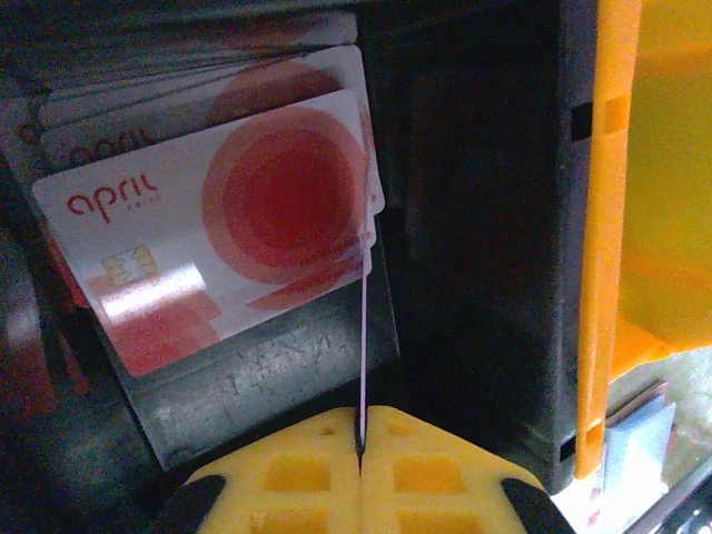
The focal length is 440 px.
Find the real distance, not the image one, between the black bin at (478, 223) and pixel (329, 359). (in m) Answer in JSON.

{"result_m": 0.08}

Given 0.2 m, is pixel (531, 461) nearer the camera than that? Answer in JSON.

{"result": true}

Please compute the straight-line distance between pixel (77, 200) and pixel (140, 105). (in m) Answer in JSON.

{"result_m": 0.03}

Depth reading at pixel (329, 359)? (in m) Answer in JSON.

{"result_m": 0.16}

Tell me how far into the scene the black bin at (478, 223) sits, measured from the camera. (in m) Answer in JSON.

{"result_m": 0.12}

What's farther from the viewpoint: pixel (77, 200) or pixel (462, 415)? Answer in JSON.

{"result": "pixel (462, 415)"}

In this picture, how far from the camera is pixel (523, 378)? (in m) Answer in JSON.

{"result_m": 0.12}

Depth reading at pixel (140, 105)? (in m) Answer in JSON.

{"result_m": 0.11}

